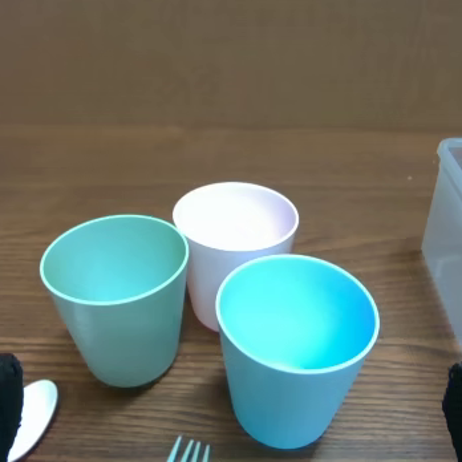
Find the distance between the teal cup at 113,263 and the white spoon at 40,390. Answer in a sentence. -> Measured point to point, the teal cup at 113,263 and the white spoon at 40,390 are 3.3 inches apart.
Not the length, the width: how wide is the teal cup at 113,263? Answer in a sentence. -> A gripper closing on the teal cup at 113,263 needs an opening of about 2.7 inches.
Distance of the teal cup at 113,263 from the lens? Answer in a sentence. -> The teal cup at 113,263 appears at a camera distance of 10.8 inches.
